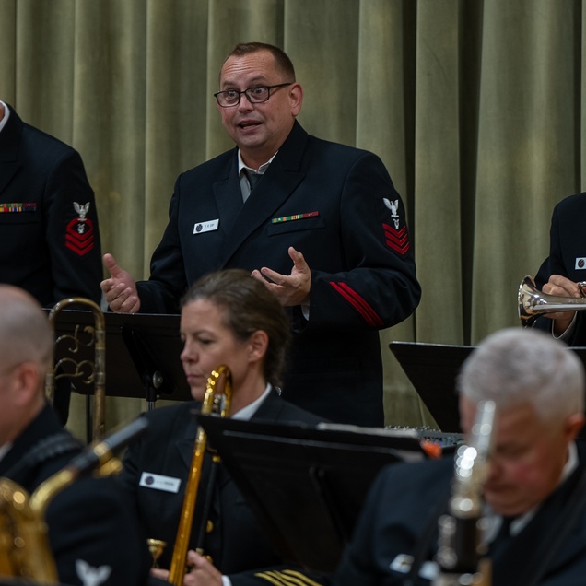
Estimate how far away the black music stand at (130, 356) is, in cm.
749.6
